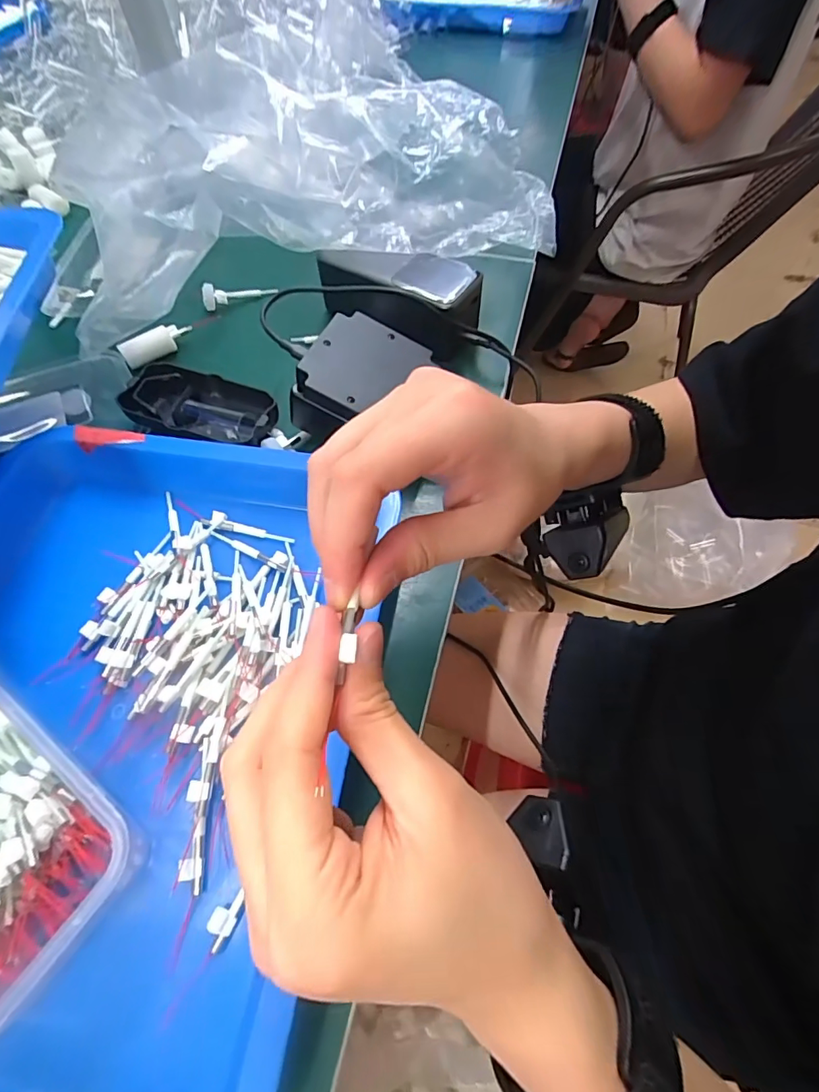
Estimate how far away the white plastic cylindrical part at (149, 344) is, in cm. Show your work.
Edge pixels: (121, 357), (191, 326)
Real size ~ 6.3 cm
Size in the image = sqrt((191 - 121)**2 + (357 - 326)**2) = 77 px
Focal length ~ 490 px
Depth = focal length * real size / size in the image = 490 * 6.3 / 77 = 40.1 cm
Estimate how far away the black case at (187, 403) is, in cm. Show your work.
Edge pixels: (120, 393), (272, 430)
Real size ~ 11.4 cm
Size in the image = sqrt((272 - 120)**2 + (430 - 393)**2) = 156 px
Depth = focal length * real size / size in the image = 490 * 11.4 / 156 = 35.8 cm
